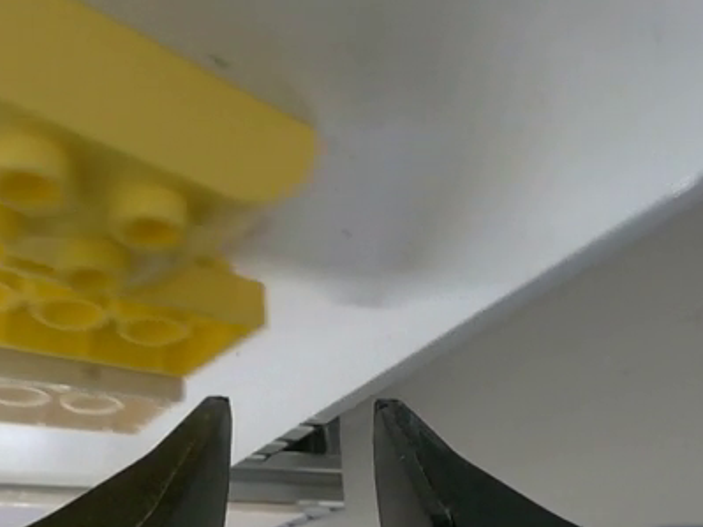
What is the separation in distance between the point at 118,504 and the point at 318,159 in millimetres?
62

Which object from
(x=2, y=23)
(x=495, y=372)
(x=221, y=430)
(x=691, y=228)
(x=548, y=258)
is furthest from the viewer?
(x=495, y=372)

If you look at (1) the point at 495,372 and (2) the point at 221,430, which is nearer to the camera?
(2) the point at 221,430

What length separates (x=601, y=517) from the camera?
0.744ft

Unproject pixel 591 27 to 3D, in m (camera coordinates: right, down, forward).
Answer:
(0.032, -0.031, 0.096)

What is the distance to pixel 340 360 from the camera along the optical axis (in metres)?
0.20

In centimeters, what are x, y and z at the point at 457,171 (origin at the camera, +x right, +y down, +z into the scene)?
(1.8, -1.6, 12.3)

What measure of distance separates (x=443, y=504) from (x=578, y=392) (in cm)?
17.4

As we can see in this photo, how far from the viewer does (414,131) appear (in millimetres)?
112

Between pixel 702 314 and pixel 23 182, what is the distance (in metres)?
0.19

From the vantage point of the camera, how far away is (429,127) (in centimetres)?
11.1

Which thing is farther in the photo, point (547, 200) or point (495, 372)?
point (495, 372)

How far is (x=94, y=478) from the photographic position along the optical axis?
317 millimetres

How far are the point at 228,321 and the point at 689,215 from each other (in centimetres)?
15.3

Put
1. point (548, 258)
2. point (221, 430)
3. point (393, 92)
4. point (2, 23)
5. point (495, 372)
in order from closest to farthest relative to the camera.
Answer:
point (2, 23) → point (393, 92) → point (221, 430) → point (548, 258) → point (495, 372)

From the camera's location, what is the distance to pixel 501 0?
90 mm

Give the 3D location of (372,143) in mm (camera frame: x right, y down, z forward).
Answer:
(3, -19, 113)

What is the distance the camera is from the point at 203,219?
92 millimetres

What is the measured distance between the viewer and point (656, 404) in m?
0.22

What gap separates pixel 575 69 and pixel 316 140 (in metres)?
0.04

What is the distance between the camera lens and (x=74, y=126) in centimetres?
7.6

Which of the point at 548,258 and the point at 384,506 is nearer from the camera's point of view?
the point at 384,506

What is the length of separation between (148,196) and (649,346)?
0.607 ft
